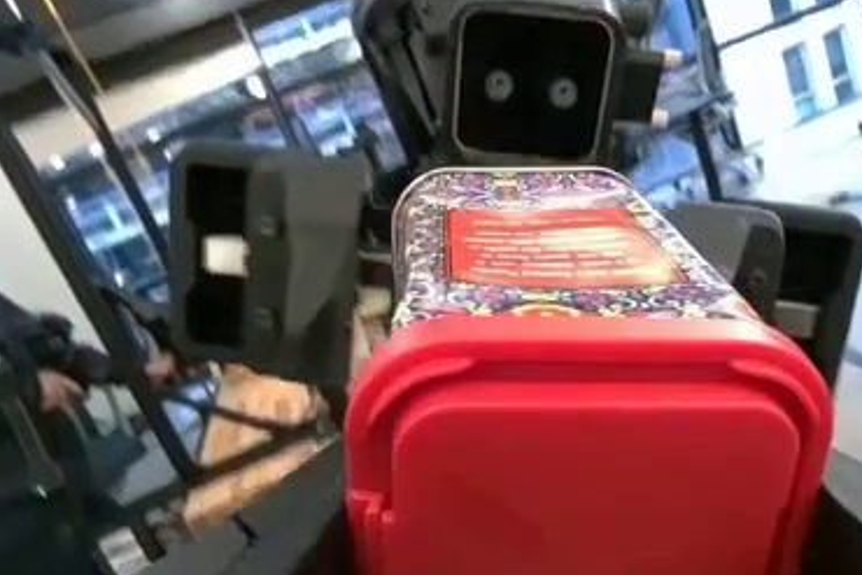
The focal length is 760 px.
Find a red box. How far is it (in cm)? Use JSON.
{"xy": [588, 413], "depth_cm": 6.8}
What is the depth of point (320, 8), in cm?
421.6
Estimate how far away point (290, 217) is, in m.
0.19
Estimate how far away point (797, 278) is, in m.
0.21
